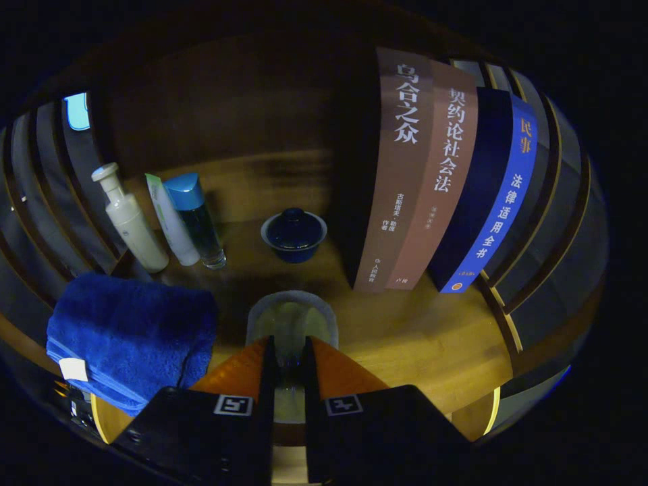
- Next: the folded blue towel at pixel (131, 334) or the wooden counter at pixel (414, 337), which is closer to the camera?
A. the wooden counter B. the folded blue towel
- B
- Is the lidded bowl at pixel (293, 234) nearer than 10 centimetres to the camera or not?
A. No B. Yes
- A
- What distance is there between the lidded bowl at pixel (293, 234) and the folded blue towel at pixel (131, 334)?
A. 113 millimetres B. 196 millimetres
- B
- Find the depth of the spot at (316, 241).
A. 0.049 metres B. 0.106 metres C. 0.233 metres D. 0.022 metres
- C
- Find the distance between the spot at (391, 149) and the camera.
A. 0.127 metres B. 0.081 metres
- A
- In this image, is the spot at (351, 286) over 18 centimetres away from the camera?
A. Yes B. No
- A
